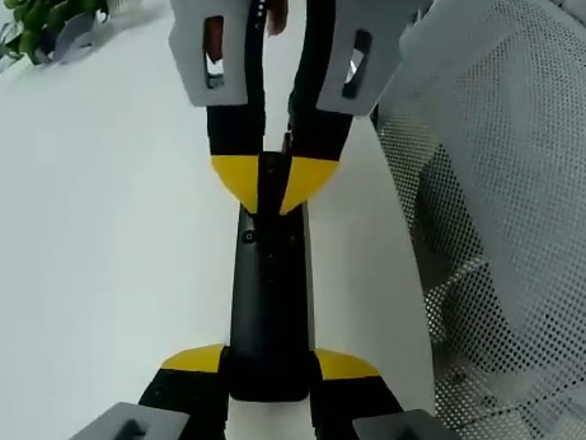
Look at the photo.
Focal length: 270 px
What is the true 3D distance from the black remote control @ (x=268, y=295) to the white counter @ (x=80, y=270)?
123 millimetres
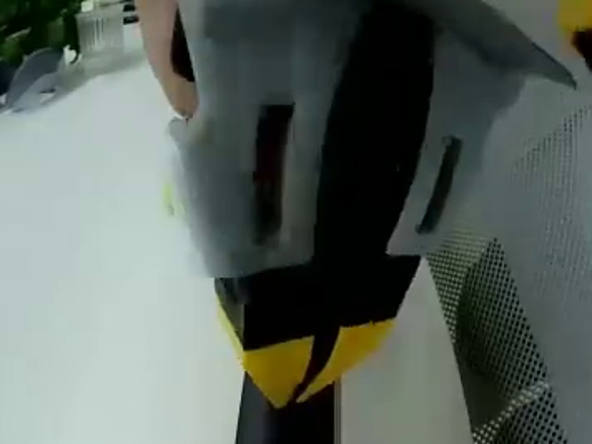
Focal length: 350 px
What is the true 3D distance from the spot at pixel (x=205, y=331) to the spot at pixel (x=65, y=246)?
117 millimetres
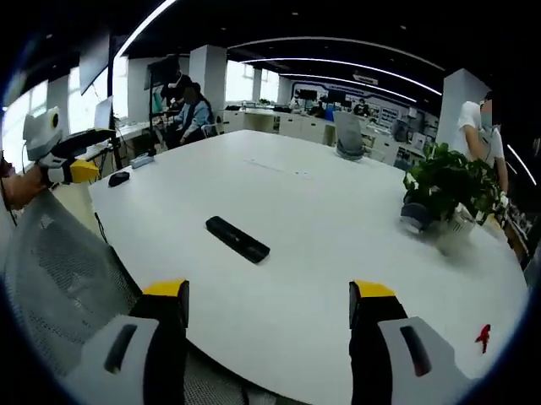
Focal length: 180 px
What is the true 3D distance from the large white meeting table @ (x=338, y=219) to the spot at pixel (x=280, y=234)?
161 millimetres
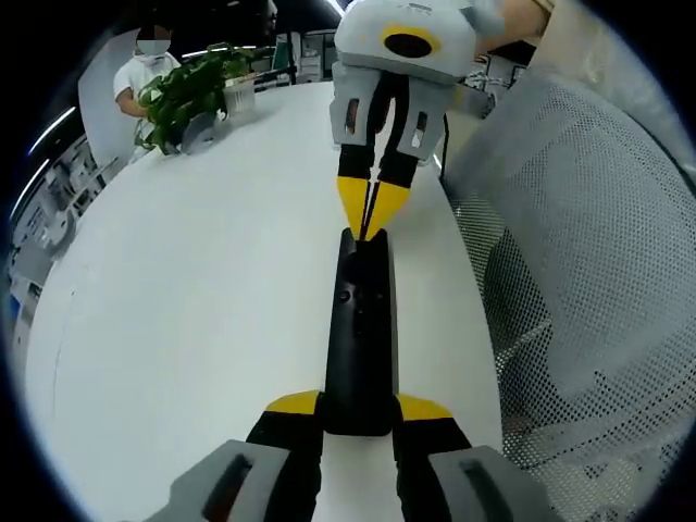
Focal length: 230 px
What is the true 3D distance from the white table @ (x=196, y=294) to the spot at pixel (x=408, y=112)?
215 millimetres
